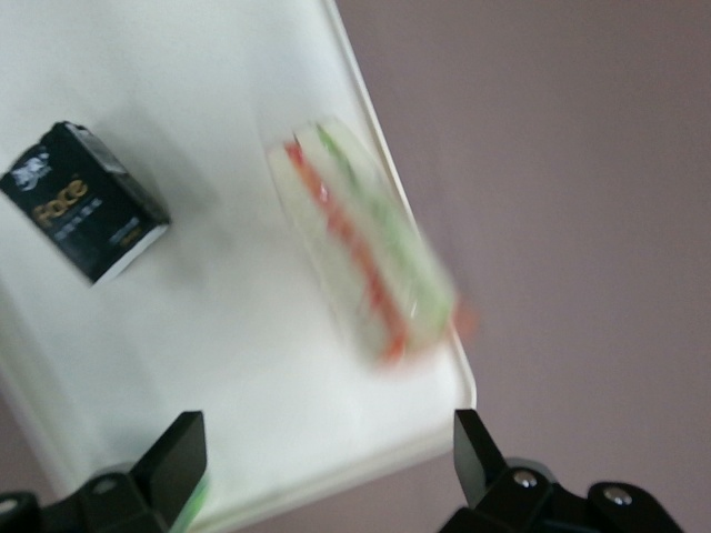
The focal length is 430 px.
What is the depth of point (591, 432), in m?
0.298
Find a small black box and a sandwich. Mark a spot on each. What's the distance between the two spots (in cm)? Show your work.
Small black box: pixel (82, 201), depth ~ 22.9 cm
Sandwich: pixel (362, 257), depth ~ 25.9 cm
Difference in the image plane ~ 15.4 cm
Depth difference = 25.9 - 22.9 = 3.0 cm
Distance = sqrt(difference in the image plane**2 + depth difference**2) = sqrt(15.4**2 + 3.0**2) = 15.7 cm
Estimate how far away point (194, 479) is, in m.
0.131
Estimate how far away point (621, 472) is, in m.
0.303
